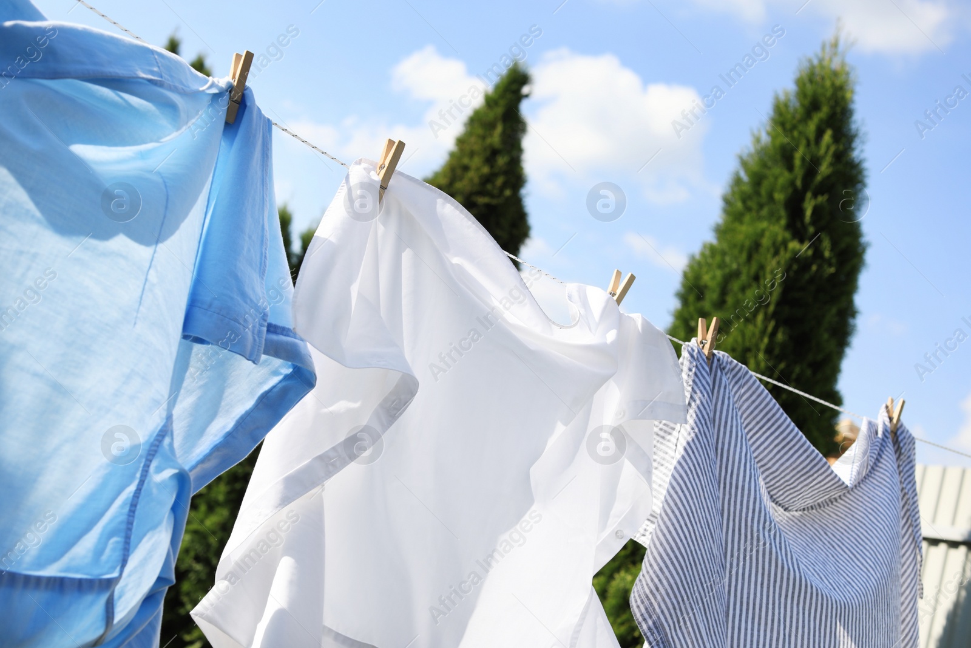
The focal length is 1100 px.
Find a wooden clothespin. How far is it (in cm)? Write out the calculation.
Pixel: (238, 82)
Edges: (229, 122), (247, 50)
Size in pixels = √((247 - 229)² + (122 - 50)²) = 74 px
True size ≈ 7.0 cm
Distance from the camera = focal length × true size / size in pixels = 1100 × 7.0 / 74 = 104.1 cm
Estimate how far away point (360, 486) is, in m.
1.070
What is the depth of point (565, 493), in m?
1.154
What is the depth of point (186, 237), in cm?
96.9
